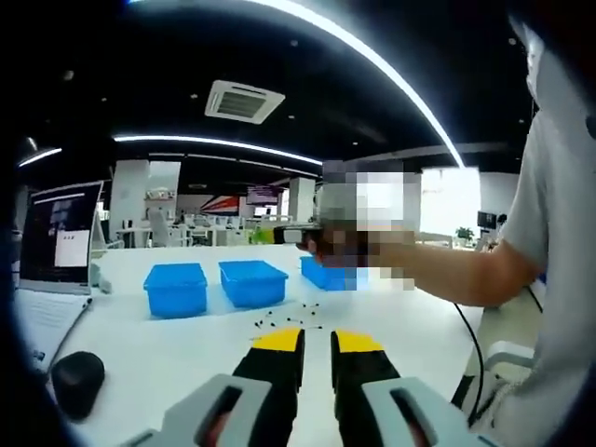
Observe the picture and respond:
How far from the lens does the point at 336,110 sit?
2.490 meters

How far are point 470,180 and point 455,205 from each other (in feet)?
2.481

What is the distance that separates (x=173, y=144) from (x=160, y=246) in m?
3.047

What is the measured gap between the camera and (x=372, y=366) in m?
0.069

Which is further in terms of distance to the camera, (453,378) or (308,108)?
(308,108)

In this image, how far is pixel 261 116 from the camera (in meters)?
2.394

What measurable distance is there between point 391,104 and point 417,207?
297.2cm

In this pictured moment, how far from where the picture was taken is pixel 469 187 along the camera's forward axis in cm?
333.9

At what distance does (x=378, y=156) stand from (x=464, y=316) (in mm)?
4687

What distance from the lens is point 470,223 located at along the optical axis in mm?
3381

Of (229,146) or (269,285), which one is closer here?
(269,285)

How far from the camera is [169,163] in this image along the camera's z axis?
3.035 meters

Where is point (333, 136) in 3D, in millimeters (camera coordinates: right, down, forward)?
(421, -2061, 3417)

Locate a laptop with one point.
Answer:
(60, 237)

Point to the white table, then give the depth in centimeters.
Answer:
(168, 349), 17.1 centimeters

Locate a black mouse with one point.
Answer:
[76,382]

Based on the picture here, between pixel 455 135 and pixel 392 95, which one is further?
pixel 455 135

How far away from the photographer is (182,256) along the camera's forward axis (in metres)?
0.707

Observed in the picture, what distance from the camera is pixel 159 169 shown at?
2.893 m

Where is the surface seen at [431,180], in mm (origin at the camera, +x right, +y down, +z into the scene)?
(3012, -1561, 4113)
